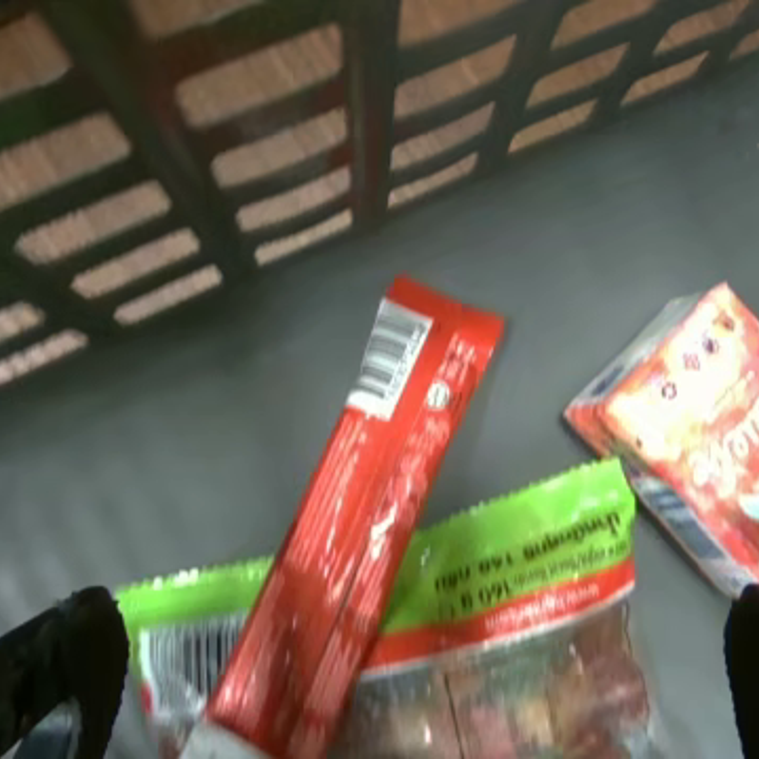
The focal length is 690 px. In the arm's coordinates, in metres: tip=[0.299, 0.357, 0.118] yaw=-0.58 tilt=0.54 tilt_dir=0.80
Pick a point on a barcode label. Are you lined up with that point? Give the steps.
Barcode label: pixel (401, 327)
Spot straight below the gripper: (390, 538)
Offset right in the picture ≈ 0.002 m
Offset up in the picture ≈ 0.053 m
Picture right, in the arm's axes = (cos(yaw), sin(yaw)) = (cos(-0.58), sin(-0.58)) = (0.836, -0.548)
Picture up, in the arm's axes = (-sin(yaw), cos(yaw)) = (0.548, 0.836)
Move = offset right × picture right + offset up × picture up = 0.002 × (0.836, -0.548) + 0.053 × (0.548, 0.836) = (0.031, 0.043) m
Target = tip + move = (0.299, 0.357) + (0.031, 0.043) = (0.330, 0.400) m
Length of the move = √(0.031² + 0.043²) = 0.053 m
Lined up (within 0.02 m)? 0.053 ≥ 0.02, so no
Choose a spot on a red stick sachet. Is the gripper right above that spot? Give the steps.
Red stick sachet: pixel (308, 635)
Spot straight below the gripper: (390, 538)
Offset right in the picture ≈ -0.019 m
Offset up in the picture ≈ -0.023 m
Picture right, in the arm's axes = (cos(yaw), sin(yaw)) = (cos(-0.58), sin(-0.58)) = (0.836, -0.548)
Picture up, in the arm's axes = (-sin(yaw), cos(yaw)) = (0.548, 0.836)
Move = offset right × picture right + offset up × picture up = -0.019 × (0.836, -0.548) + (-0.023) × (0.548, 0.836) = (-0.028, -0.009) m
Target = tip + move = (0.299, 0.357) + (-0.028, -0.009) = (0.271, 0.348) m
Length of the move = √((-0.028)² + (-0.009)²) = 0.029 m
Lined up (within 0.02 m)? 0.029 ≥ 0.02, so no
